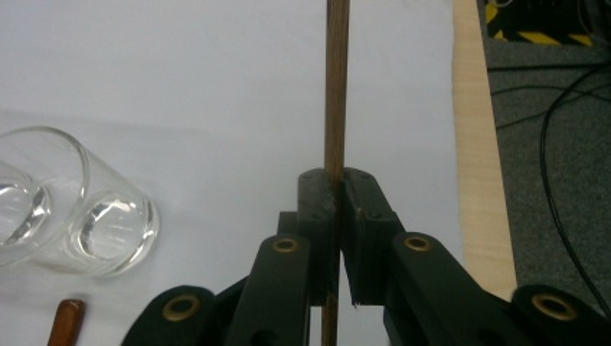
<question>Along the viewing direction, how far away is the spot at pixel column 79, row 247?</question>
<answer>16.2 centimeters</answer>
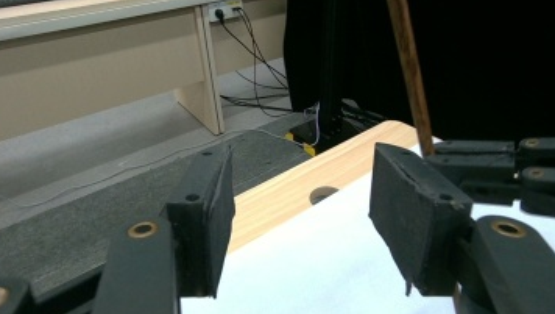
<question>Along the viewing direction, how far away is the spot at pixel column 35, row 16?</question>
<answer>113.4 centimeters</answer>
